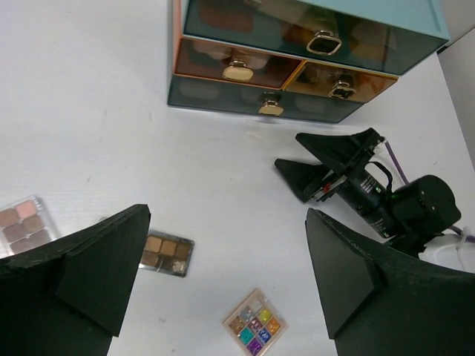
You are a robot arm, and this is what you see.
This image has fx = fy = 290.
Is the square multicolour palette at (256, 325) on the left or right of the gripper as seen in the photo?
right
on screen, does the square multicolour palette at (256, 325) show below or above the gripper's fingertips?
below
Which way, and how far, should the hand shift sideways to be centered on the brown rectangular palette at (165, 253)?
left: 93 millimetres
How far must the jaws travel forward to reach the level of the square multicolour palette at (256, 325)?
20 millimetres
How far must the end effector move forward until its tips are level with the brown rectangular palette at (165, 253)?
93 millimetres
